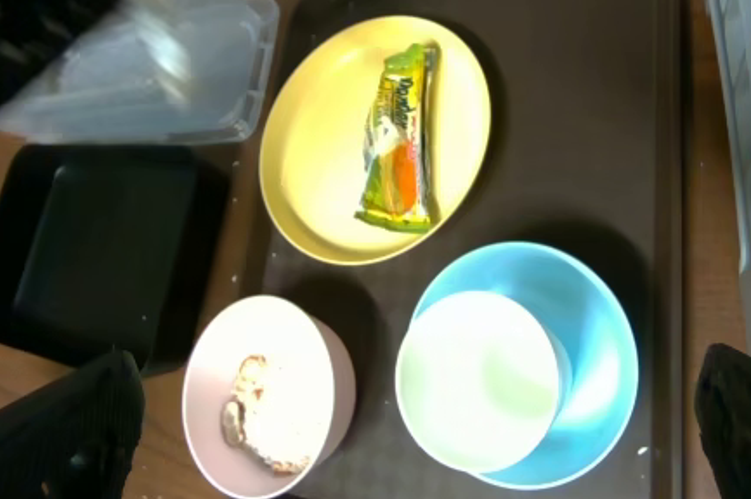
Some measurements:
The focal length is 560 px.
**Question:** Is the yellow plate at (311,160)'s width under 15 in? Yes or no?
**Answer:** Yes.

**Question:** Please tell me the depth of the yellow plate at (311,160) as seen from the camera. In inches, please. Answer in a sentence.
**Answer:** The distance from the camera to the yellow plate at (311,160) is 17.0 in.

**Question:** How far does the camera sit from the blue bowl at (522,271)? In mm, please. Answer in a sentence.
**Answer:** Relative to the camera, the blue bowl at (522,271) sits at a depth of 316 mm.

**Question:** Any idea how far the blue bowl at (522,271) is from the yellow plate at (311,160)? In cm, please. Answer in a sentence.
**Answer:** The distance of the blue bowl at (522,271) from the yellow plate at (311,160) is about 19.3 cm.

